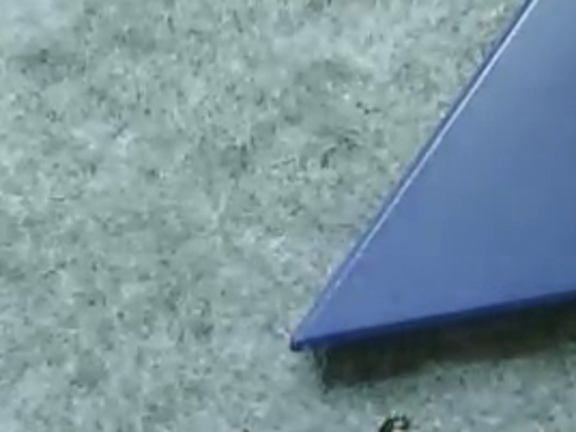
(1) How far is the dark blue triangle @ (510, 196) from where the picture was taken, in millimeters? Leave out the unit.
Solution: 126
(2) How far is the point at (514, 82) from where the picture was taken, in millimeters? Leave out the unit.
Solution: 129
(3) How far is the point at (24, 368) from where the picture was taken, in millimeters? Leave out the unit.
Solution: 142
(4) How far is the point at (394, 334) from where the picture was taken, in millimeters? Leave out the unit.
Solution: 134
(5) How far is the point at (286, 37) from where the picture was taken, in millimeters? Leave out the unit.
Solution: 145
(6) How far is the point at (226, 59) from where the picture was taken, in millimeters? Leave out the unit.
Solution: 146
